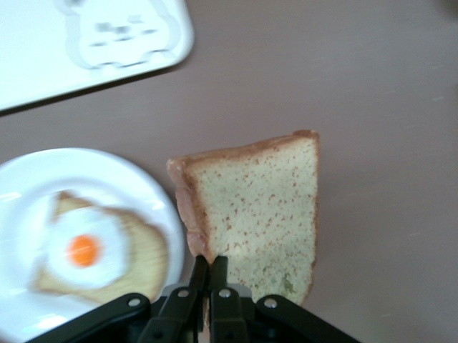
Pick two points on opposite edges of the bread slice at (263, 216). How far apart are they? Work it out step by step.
True span: about 9.4 cm
Opposite edges: (180, 216), (317, 216)
Span in pixels = 317 - 180 = 137 px
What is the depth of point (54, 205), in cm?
30.7
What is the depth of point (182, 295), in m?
0.116
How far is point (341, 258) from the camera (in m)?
0.377
